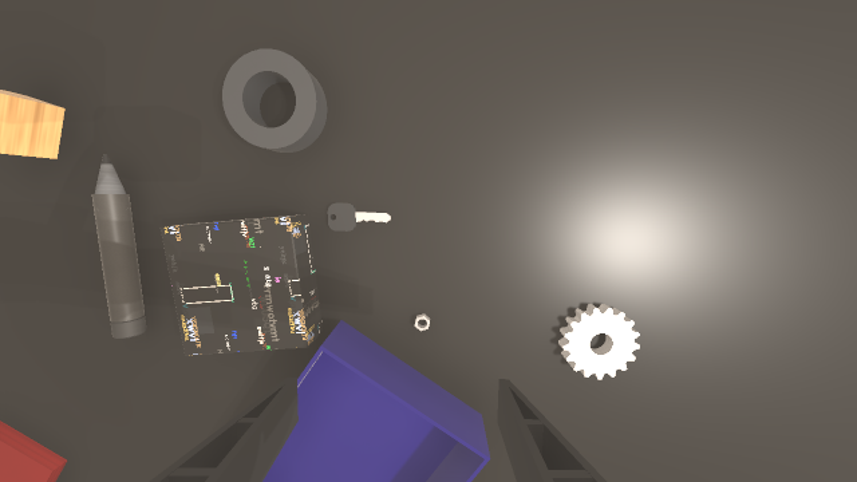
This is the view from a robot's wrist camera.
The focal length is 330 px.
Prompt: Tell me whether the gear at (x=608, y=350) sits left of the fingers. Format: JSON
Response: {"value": false}

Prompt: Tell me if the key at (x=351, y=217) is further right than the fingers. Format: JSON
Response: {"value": false}

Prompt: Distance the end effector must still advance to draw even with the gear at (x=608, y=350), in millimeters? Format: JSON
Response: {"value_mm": 90}

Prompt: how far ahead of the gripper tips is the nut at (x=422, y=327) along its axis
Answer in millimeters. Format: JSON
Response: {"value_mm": 98}

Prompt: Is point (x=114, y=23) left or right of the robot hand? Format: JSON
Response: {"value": "left"}

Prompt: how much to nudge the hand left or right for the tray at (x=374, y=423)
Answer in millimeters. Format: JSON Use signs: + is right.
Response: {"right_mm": -27}

